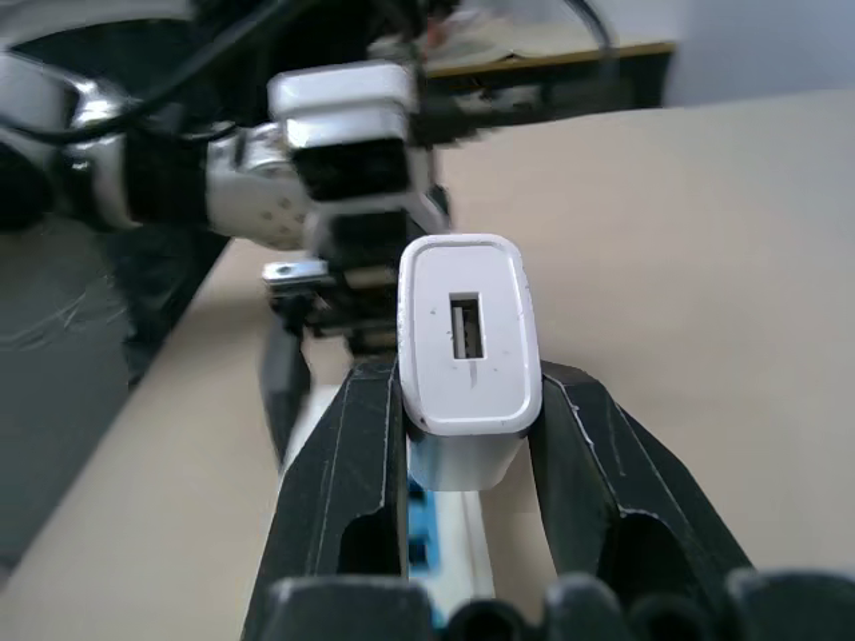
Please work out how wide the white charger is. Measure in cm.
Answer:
2.3
